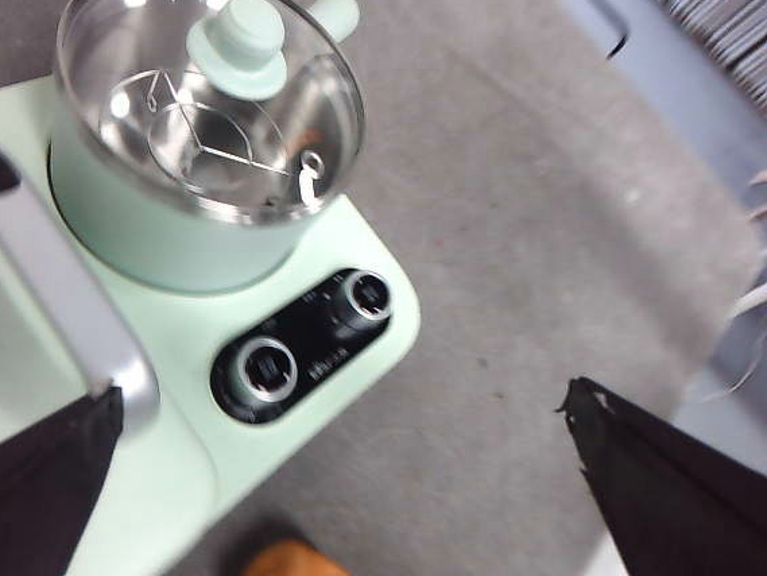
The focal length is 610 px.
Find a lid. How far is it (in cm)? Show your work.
Pixel: (210, 87)
Opposite edges: (57, 59), (362, 122)
Size in pixels = √((362 − 57)² + (122 − 59)²) = 311 px
Real size ≈ 15.1 cm
Distance from the camera = focal length × real size ÷ size in pixels = 610 × 15.1 ÷ 311 = 29.6 cm
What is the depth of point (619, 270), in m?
0.618
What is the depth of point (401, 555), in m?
0.388
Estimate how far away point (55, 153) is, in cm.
31.0
